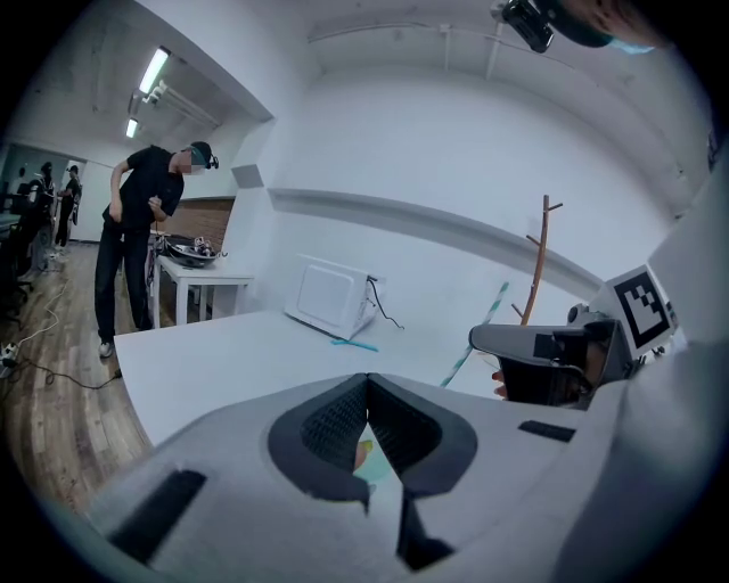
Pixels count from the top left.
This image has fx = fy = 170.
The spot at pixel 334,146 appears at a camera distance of 108.1 cm.
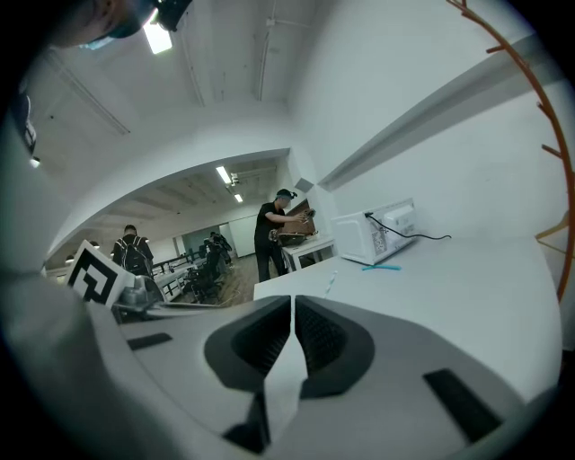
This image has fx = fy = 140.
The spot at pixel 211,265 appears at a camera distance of 269.3 cm.
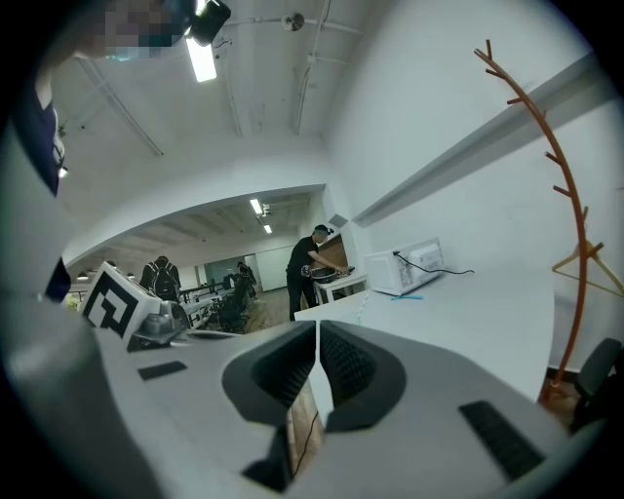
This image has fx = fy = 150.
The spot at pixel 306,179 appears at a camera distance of 205.9 cm.
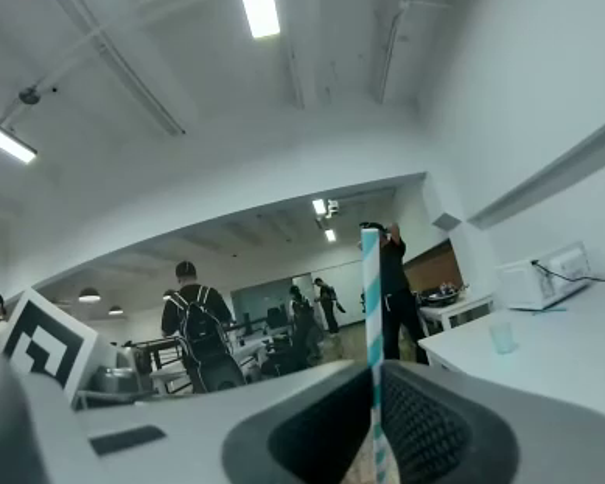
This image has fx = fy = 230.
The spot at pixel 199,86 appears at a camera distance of 232.9 cm.
